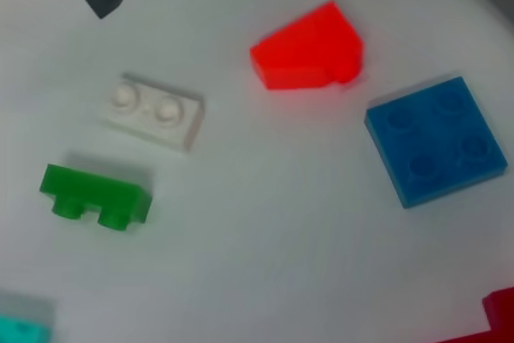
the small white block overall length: 3.2 centimeters.
